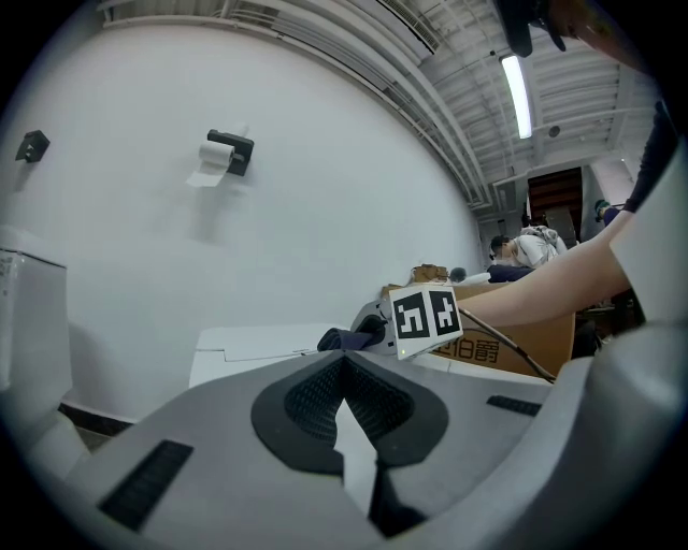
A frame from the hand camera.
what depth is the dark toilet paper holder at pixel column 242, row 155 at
Approximately 44.2 centimeters
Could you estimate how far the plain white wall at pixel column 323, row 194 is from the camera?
Approximately 69.5 centimeters
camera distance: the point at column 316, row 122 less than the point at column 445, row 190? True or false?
True
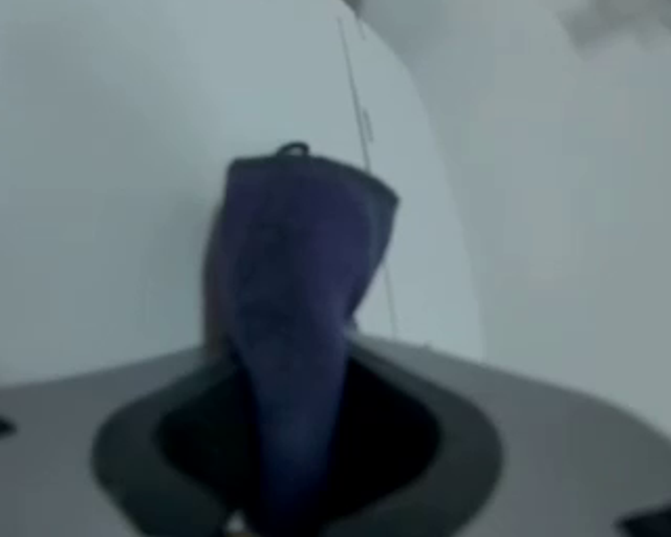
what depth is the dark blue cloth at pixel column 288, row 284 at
Approximately 9.1 centimeters
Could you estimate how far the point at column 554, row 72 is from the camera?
Approximately 40.5 centimeters
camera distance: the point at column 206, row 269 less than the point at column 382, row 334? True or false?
True
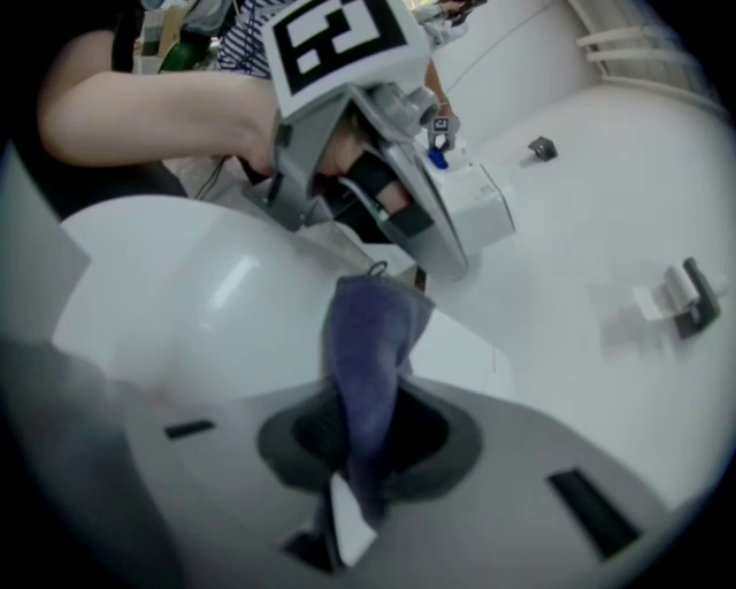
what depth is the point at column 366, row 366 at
Approximately 8.7 centimeters
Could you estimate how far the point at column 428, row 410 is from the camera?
Approximately 6.8 centimeters
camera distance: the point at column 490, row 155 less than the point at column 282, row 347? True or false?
False
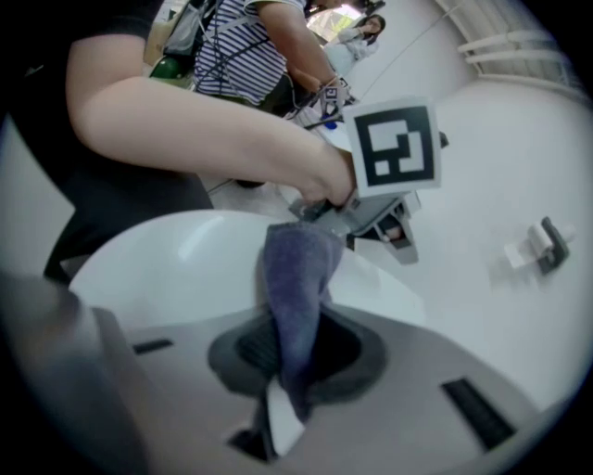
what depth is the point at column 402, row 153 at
Approximately 7.3 centimeters
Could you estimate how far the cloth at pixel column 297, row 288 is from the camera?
Approximately 8.7 centimeters
